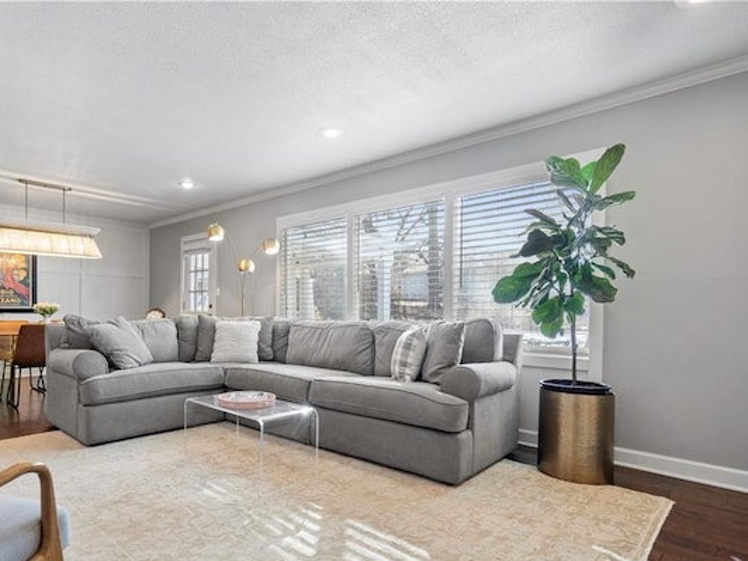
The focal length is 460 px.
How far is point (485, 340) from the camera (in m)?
3.203
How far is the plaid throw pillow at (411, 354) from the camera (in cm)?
327.1
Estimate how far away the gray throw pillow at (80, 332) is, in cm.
380.7
